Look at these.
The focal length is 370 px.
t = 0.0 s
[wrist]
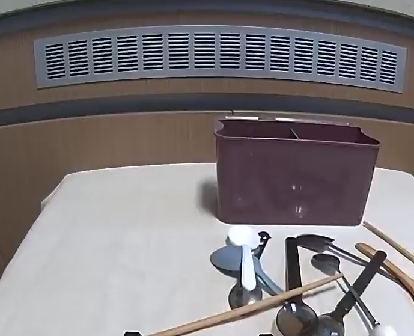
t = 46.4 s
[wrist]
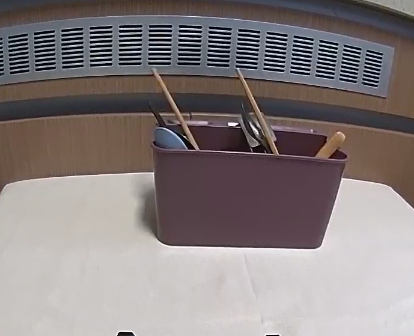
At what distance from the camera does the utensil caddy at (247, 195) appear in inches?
The camera depth at the utensil caddy at (247, 195) is 13.6 inches.
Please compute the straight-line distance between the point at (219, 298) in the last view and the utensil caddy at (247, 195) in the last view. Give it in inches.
The 3D distance between the point at (219, 298) in the last view and the utensil caddy at (247, 195) in the last view comes to 4.0 inches.
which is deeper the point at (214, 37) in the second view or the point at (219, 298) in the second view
Between the point at (214, 37) in the second view and the point at (219, 298) in the second view, the greater distance from the camera belongs to the point at (214, 37) in the second view.
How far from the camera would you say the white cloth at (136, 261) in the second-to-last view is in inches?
The camera is separated from the white cloth at (136, 261) in the second-to-last view by 13.7 inches.
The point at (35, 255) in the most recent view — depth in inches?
The z-distance from the camera to the point at (35, 255) in the most recent view is 13.1 inches.
